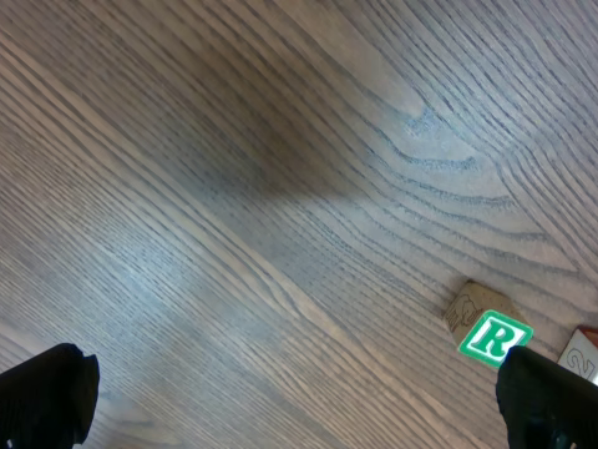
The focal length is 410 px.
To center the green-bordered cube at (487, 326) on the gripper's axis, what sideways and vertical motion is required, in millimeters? Shift 109 mm right and 70 mm down.
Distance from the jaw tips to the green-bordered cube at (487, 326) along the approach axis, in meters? The green-bordered cube at (487, 326) is 0.098 m ahead.
